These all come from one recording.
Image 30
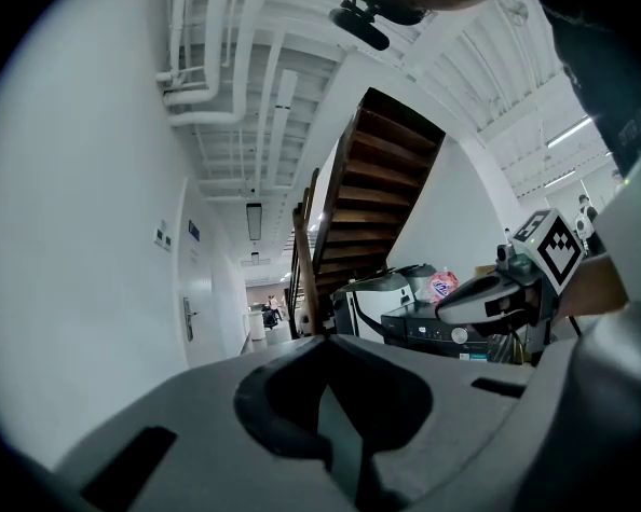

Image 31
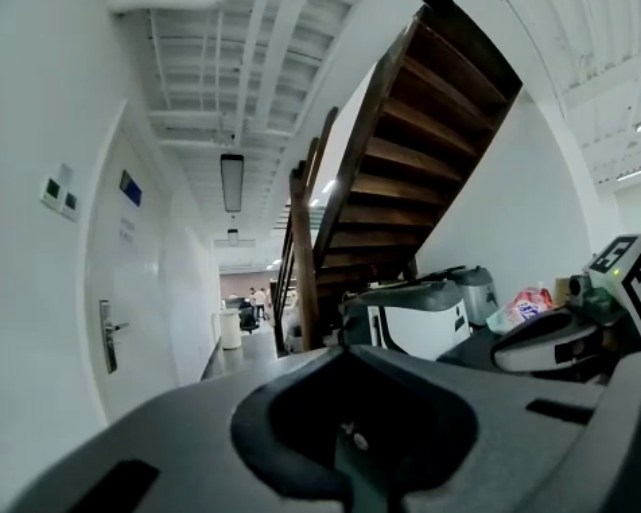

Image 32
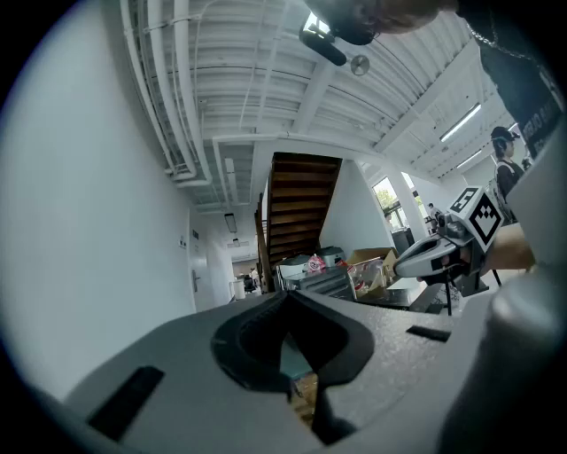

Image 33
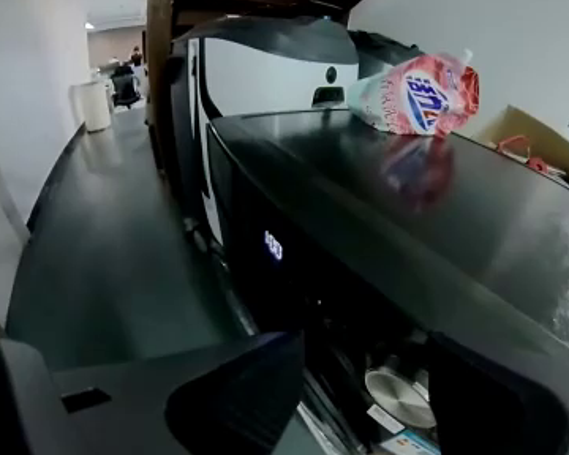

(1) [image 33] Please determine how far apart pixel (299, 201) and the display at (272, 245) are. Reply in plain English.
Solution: Around 0.06m, point to point.
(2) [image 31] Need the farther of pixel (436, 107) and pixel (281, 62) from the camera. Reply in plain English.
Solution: Pixel (436, 107) is farther.
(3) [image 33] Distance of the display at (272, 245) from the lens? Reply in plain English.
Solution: That's 0.26m.
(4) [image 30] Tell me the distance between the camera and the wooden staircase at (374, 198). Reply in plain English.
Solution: Close to 1.80m.
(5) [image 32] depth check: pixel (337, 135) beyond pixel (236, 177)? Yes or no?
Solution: No.
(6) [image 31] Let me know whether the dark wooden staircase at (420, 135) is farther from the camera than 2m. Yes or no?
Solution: No.
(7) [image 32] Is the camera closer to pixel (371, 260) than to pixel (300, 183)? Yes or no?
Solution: Yes.
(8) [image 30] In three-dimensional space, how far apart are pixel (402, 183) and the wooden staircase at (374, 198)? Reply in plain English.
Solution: approx 0.42m
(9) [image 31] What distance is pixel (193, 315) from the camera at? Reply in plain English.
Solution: Looks like 2.51m.
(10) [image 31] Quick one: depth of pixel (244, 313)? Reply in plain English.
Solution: Somewhere near 5.78m.
